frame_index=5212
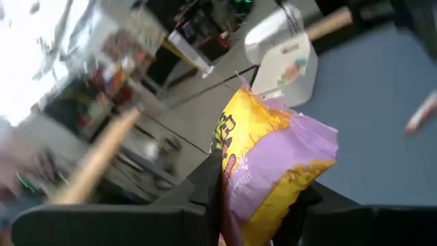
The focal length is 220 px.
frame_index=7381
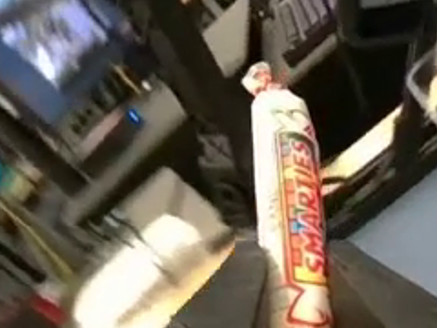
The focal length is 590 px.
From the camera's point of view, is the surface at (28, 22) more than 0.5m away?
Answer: Yes
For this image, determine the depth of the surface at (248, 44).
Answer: 1.08m
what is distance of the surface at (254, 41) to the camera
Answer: 1.13m
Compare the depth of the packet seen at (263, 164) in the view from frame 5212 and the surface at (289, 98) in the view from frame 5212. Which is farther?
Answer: The surface at (289, 98) in the view from frame 5212
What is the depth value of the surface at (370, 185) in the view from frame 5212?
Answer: 0.33m
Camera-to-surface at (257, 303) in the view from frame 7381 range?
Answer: 0.08m
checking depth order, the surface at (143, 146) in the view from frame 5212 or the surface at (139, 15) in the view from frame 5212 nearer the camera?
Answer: The surface at (143, 146) in the view from frame 5212
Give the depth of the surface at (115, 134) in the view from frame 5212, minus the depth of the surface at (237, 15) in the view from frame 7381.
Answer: 0.63m
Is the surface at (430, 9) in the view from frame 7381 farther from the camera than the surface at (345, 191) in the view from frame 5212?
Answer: No
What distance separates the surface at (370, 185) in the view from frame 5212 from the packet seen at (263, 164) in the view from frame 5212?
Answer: 0.34m
